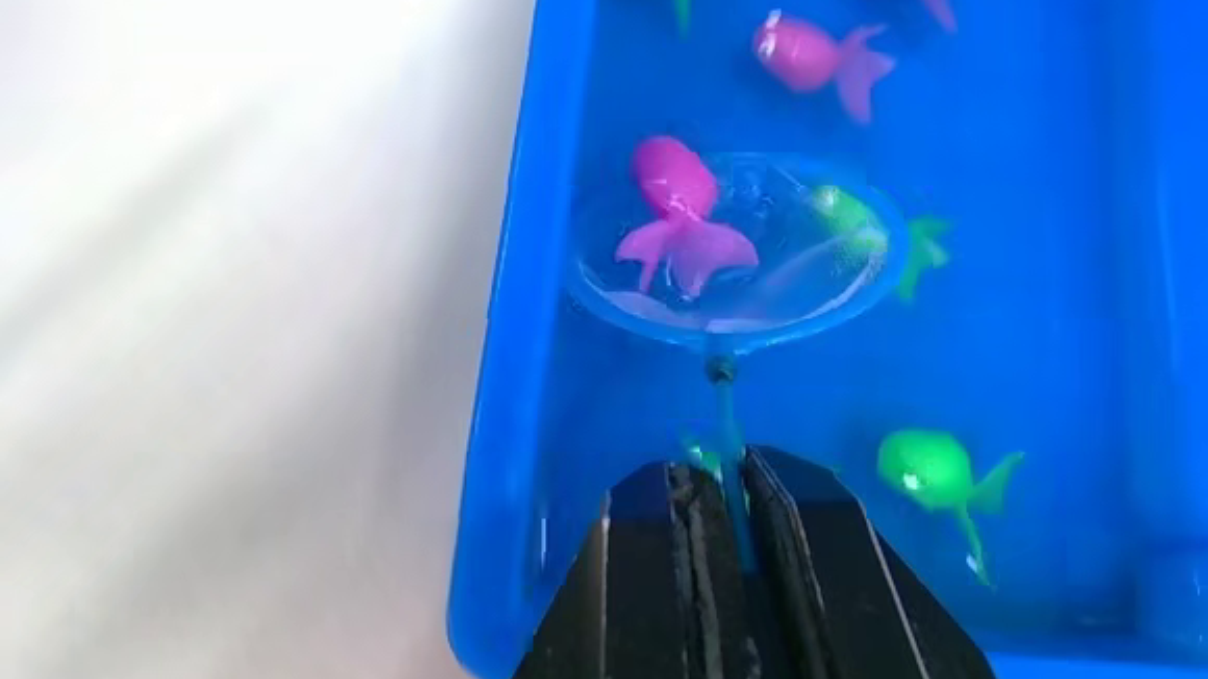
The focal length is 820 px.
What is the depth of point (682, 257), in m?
0.166
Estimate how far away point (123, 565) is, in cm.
17.4
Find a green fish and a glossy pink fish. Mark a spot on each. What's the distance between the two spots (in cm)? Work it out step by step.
Green fish: at (927, 465), depth: about 17.6 cm
Glossy pink fish: at (677, 184), depth: about 17.7 cm
Offset in the image plane: about 8.2 cm
Depth offset = 17.7 - 17.6 = 0.1 cm
Straight-line distance = sqrt(offset in the image plane^2 + depth offset^2) = sqrt(8.2^2 + 0.1^2) = 8.2 cm
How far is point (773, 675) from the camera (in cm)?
6.5
